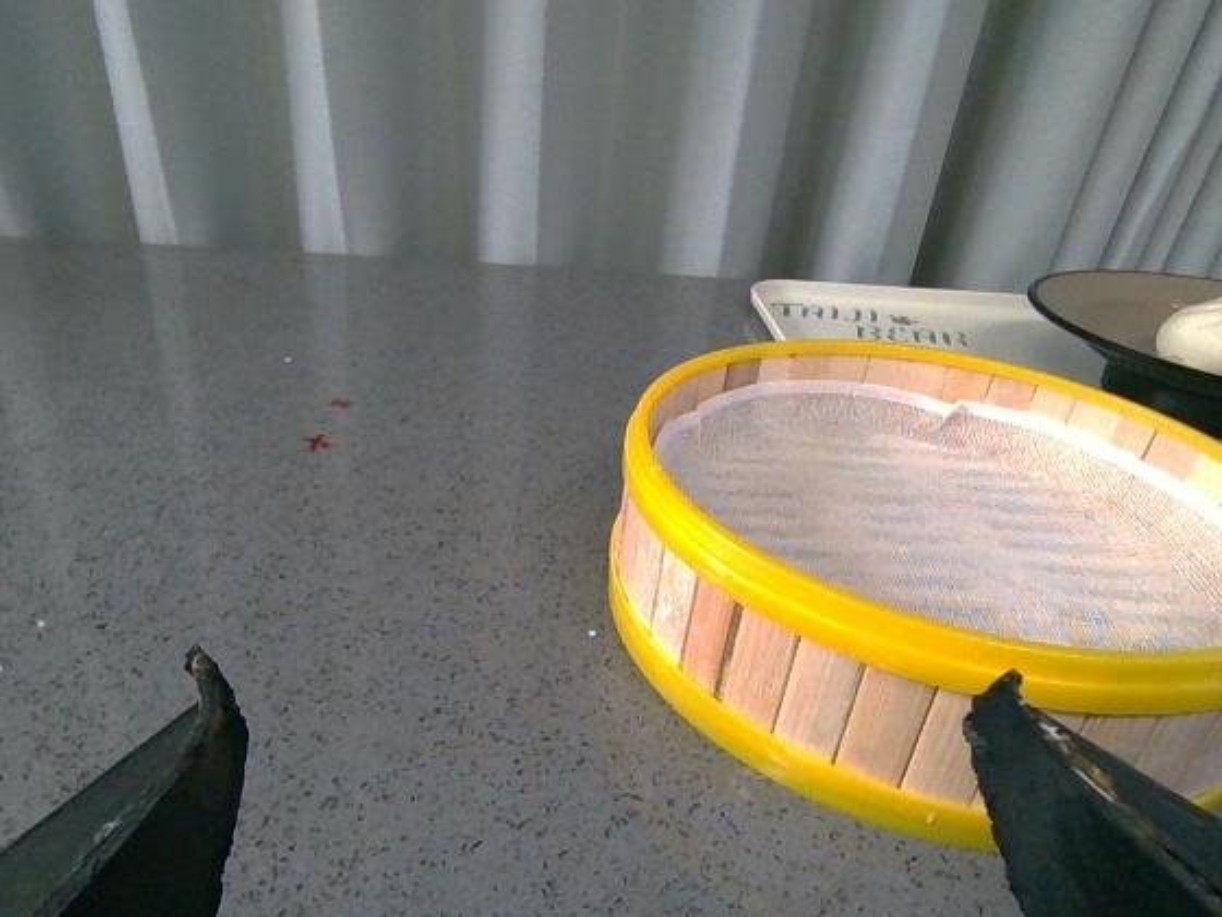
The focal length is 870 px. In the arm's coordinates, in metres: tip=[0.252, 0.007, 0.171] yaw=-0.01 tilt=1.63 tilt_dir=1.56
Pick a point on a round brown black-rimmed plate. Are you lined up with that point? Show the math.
Round brown black-rimmed plate: at (1170, 387)
Spot straight below the gripper: below the image
Gap right in the image ≈ 0.301 m
Gap up in the image ≈ 0.311 m
Image right, in the arm's axes = (cos(yaw), sin(yaw)) = (cos(-0.01), sin(-0.01)) = (1.000, -0.010)
Image up, in the arm's axes = (-sin(yaw), cos(yaw)) = (0.010, 1.000)
Move = gap right * image right + gap up * image up = 0.301 * (1.000, -0.010) + 0.311 * (0.010, 1.000) = (0.304, 0.308) m
New position = tip + move = (0.252, 0.007) + (0.304, 0.308) = (0.556, 0.315) m
Length of the move = sqrt(0.304^2 + 0.308^2) = 0.433 m
Lined up (within 0.02 m)? 0.433 >= 0.02, so no
